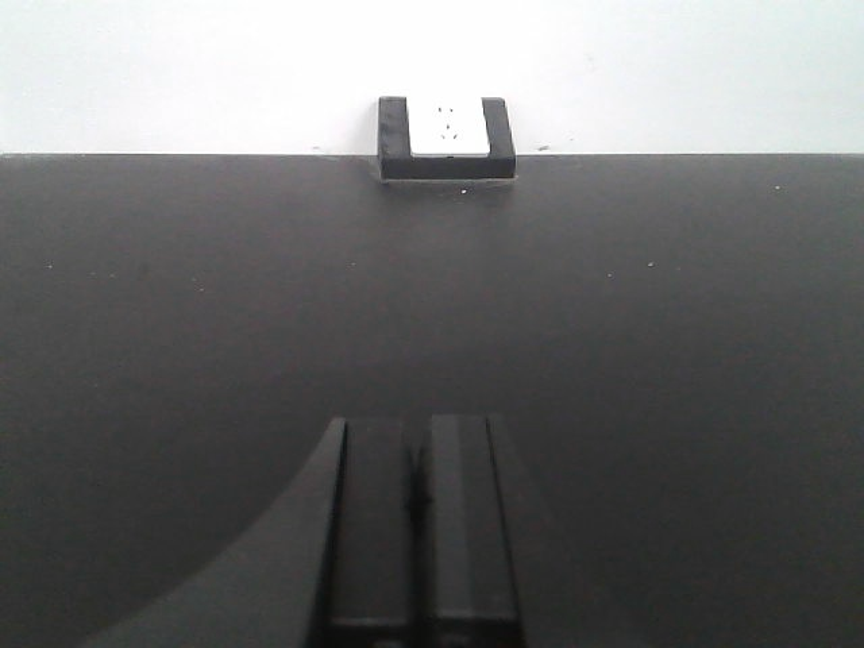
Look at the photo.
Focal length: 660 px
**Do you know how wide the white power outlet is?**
8.6 cm

